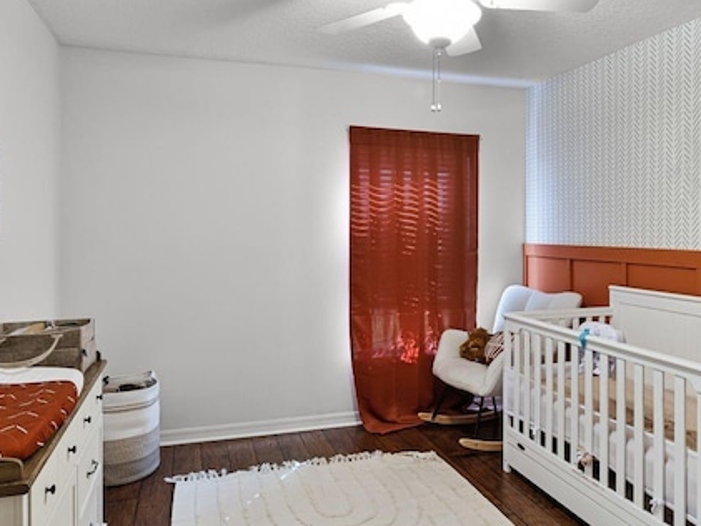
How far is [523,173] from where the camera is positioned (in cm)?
414

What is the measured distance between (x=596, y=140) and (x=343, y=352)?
2095mm

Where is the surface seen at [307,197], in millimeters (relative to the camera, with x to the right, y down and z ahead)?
(-279, -431, 3654)

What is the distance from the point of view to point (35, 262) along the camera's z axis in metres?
2.76

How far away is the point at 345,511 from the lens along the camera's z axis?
260 cm

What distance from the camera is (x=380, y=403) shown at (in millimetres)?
3775

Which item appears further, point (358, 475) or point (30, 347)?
point (358, 475)

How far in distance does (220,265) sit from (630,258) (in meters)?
2.42

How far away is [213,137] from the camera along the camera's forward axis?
3456mm

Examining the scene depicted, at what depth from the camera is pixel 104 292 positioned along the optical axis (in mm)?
3343

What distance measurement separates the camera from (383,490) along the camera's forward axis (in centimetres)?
281

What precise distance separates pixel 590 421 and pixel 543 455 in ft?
1.45

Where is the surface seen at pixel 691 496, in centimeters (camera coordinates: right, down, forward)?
(118, 80, 194)

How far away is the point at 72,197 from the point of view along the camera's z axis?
3273mm

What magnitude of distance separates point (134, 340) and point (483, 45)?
2642mm

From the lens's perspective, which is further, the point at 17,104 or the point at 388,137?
the point at 388,137

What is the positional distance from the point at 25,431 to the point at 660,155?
3.06m

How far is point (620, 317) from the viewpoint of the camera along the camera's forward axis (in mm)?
3167

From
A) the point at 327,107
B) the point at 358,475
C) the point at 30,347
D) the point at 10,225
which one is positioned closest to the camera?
the point at 30,347

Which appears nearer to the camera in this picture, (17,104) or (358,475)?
(17,104)

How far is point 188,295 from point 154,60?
1.42 metres

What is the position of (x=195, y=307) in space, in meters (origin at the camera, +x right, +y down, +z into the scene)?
(-0.94, 0.27, 3.48)

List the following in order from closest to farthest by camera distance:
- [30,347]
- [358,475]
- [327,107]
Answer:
[30,347] → [358,475] → [327,107]
